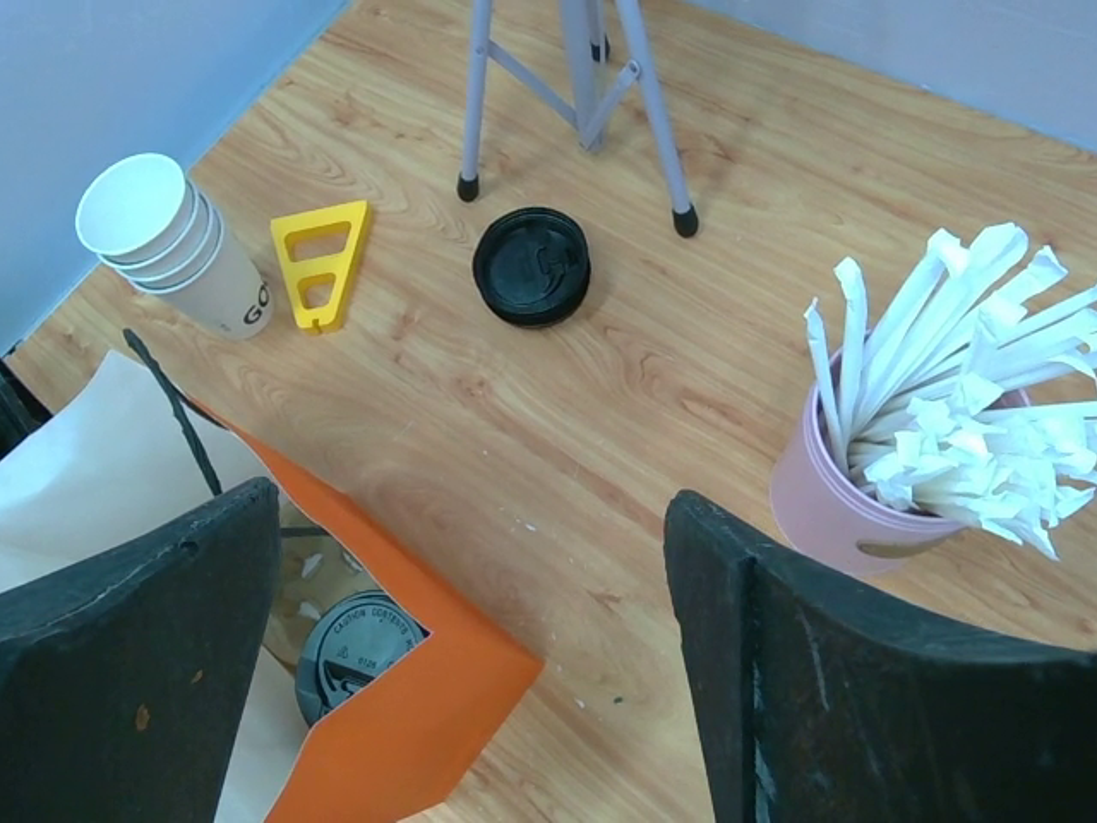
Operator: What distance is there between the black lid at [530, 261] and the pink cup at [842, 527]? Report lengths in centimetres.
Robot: 30.9 centimetres
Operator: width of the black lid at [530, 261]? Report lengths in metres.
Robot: 0.094 metres
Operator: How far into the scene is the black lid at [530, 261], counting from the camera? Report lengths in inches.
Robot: 23.3 inches
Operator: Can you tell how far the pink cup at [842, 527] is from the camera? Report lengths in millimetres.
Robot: 407 millimetres
